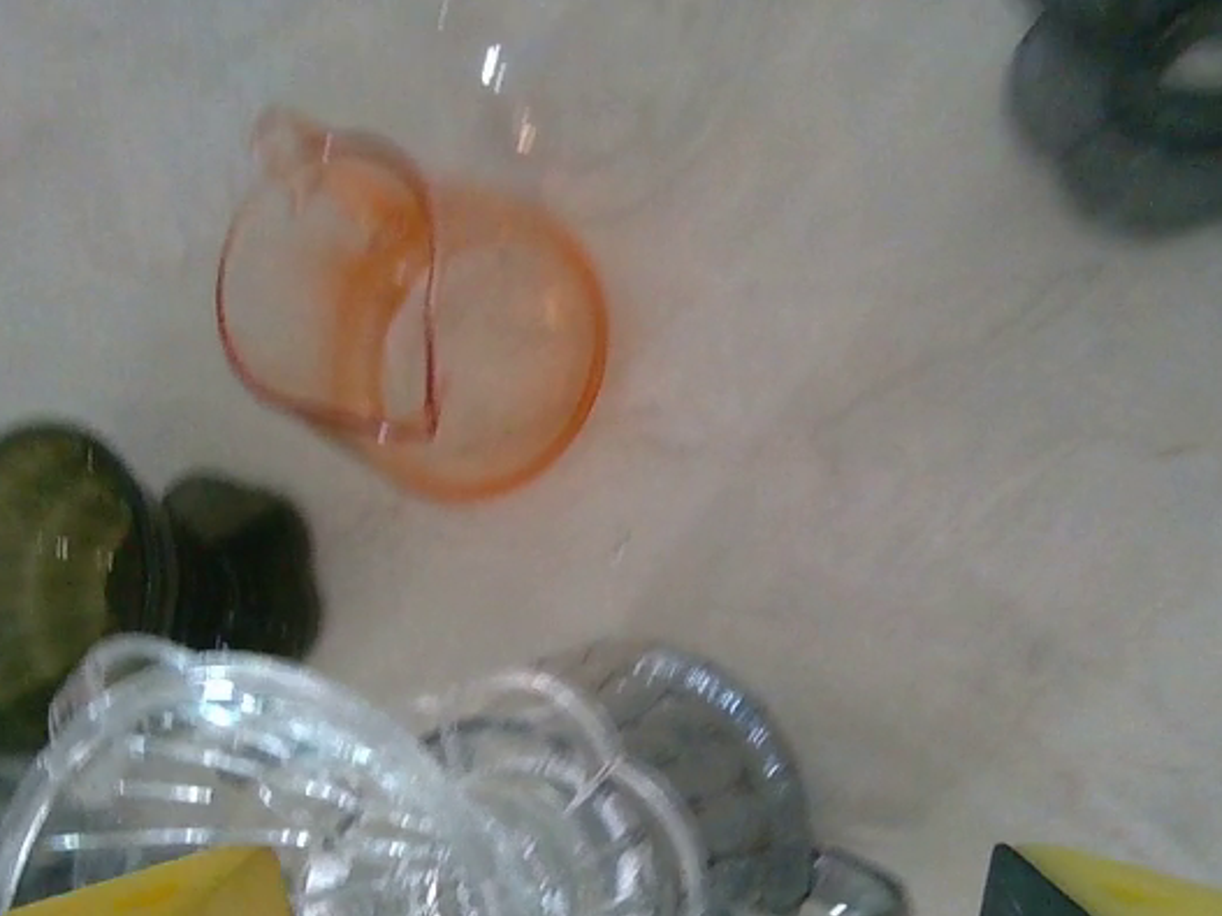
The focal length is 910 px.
Input: Let's figure out how wide the orange pitcher is.
Output: 10.3 cm
Input: how far the dark green dripper at (54, 555) from the orange pitcher at (425, 318)
Output: 15.7 cm
